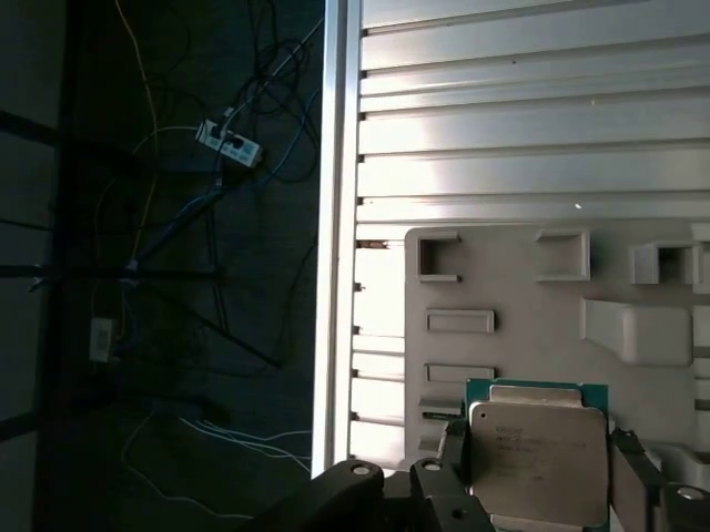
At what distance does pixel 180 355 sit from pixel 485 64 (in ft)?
4.098

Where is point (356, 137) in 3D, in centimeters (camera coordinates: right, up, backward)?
(0.3, 11.3, -36.4)

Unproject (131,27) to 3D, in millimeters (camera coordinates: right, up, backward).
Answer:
(-730, 814, -1430)

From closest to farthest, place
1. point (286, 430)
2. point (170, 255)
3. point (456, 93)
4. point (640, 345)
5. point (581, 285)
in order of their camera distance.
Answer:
point (640, 345) < point (581, 285) < point (456, 93) < point (286, 430) < point (170, 255)

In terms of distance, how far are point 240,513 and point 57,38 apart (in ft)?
5.252

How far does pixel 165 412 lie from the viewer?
1346 mm

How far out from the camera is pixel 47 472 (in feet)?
4.892

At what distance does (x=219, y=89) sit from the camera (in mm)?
1310

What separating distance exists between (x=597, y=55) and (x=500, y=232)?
144 mm

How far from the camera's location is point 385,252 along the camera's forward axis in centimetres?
35.8

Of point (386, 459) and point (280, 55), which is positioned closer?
point (386, 459)

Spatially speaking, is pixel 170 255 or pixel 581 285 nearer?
pixel 581 285

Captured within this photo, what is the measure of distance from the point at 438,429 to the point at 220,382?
3.542ft

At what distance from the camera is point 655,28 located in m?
0.304

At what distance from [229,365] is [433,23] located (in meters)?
1.126

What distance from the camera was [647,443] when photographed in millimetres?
295

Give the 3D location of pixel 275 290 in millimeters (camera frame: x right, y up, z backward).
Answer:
(-219, -46, -1240)

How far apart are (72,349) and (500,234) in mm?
1590

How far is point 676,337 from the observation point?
20.1cm

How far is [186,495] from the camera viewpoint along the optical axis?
1.318 meters

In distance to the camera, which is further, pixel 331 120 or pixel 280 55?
pixel 280 55

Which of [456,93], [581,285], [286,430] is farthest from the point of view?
[286,430]

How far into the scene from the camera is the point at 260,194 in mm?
1264
